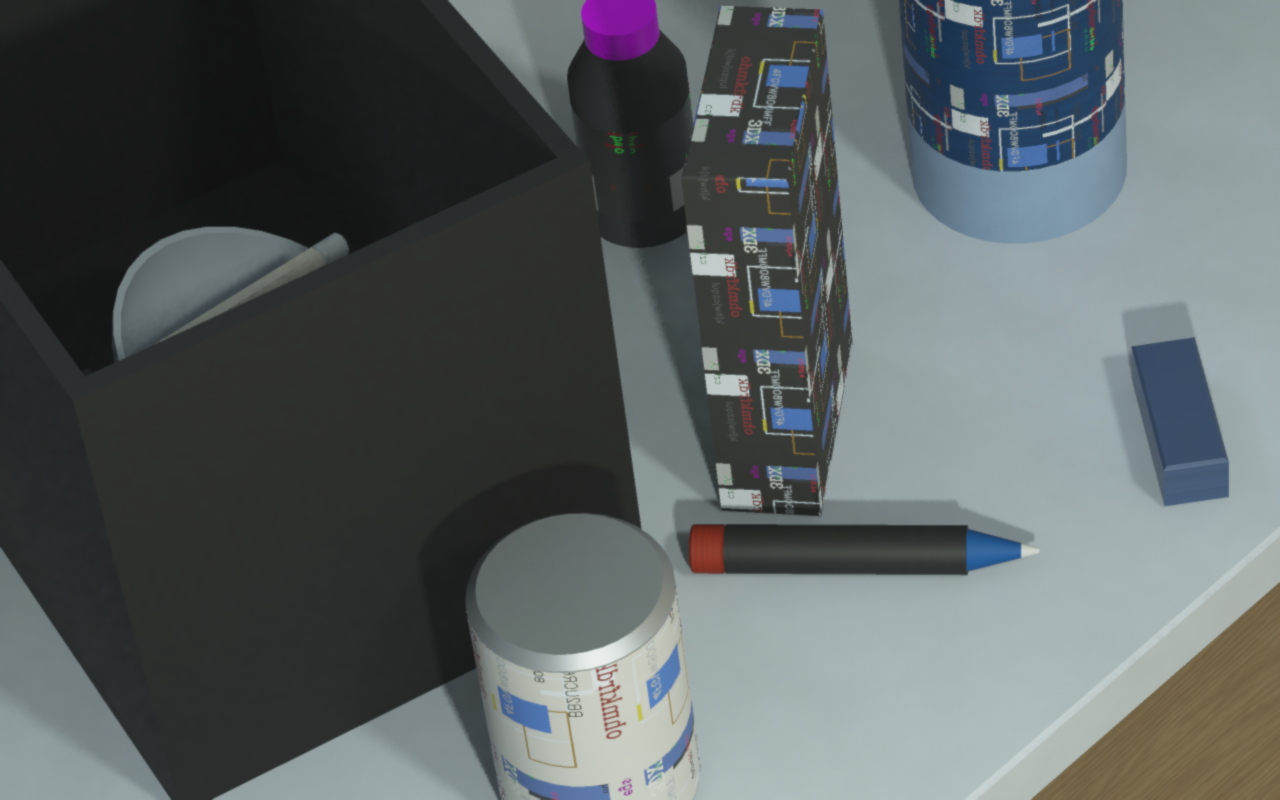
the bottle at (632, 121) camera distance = 6.1 ft.
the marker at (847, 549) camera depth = 5.8 ft.
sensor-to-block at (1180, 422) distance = 5.9 ft.
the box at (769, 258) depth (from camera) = 5.6 ft.
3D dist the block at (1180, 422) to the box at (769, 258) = 0.6 ft.
